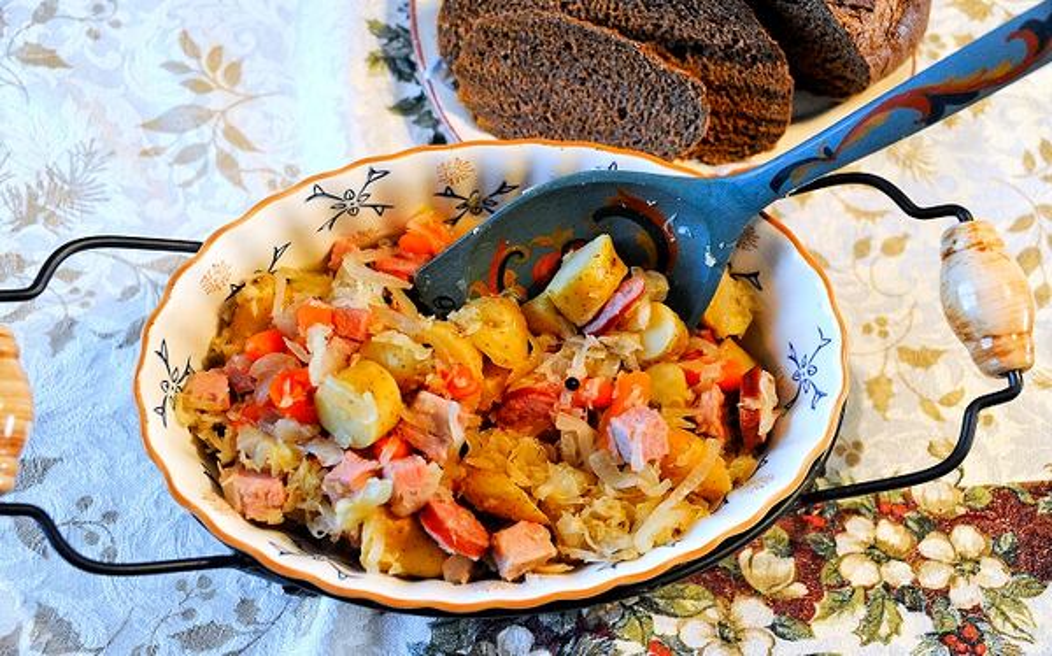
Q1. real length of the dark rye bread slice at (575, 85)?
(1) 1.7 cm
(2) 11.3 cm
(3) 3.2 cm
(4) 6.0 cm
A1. (2)

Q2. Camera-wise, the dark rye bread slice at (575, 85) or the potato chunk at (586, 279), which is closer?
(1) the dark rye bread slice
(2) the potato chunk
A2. (2)

